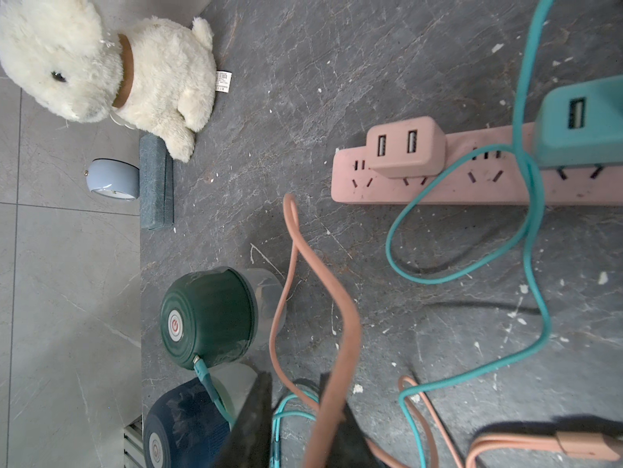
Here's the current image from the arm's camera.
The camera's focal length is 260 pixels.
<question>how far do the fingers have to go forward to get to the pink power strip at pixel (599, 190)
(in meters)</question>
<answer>0.073m</answer>
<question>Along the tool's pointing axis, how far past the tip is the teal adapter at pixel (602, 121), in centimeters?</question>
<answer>5.5cm</answer>
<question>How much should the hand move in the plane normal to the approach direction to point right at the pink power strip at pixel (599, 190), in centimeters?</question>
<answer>15.9cm right, 4.5cm up</answer>
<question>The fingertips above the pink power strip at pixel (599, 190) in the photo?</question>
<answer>no</answer>
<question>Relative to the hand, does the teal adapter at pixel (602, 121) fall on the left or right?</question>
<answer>right</answer>
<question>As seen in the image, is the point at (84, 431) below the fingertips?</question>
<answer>yes</answer>
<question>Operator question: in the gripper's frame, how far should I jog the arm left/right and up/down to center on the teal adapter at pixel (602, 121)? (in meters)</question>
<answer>0.125m right, 0.079m up</answer>
